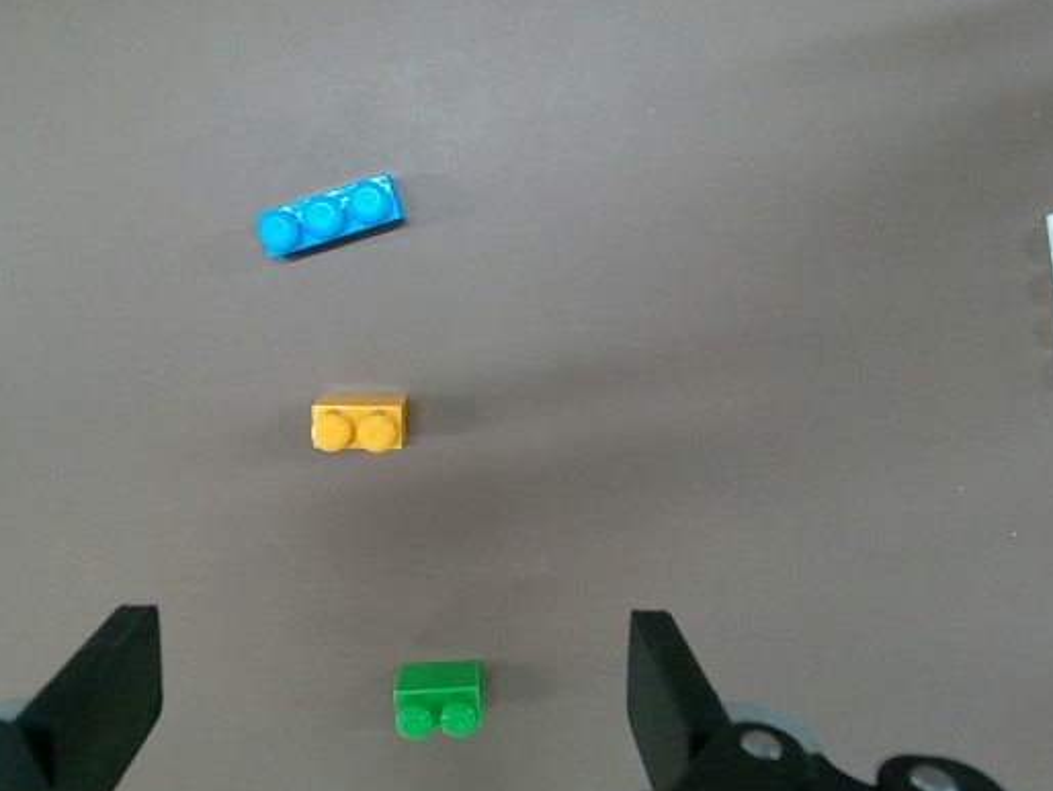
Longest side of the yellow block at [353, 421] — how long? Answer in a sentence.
I make the yellow block at [353, 421] about 63 mm.
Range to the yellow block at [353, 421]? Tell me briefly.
Looks like 550 mm.
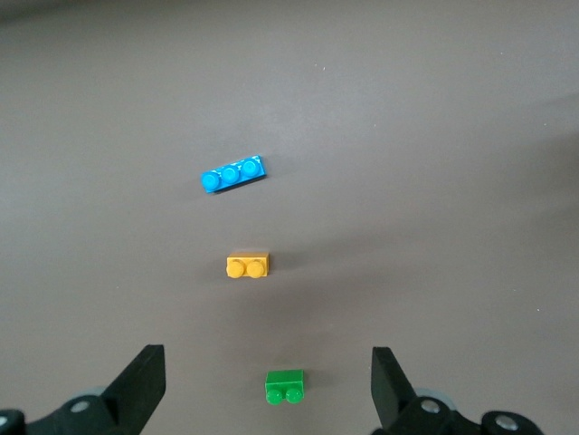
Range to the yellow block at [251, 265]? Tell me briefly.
Looks like 544 mm.
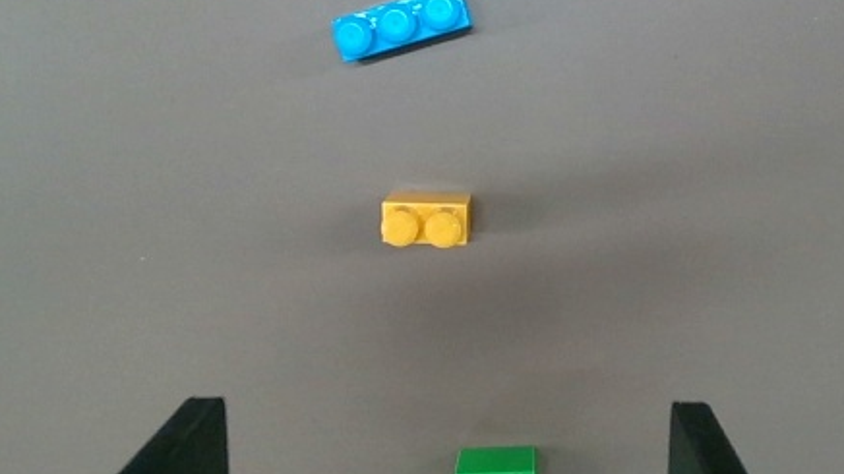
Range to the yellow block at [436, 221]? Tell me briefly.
Looks like 542 mm.
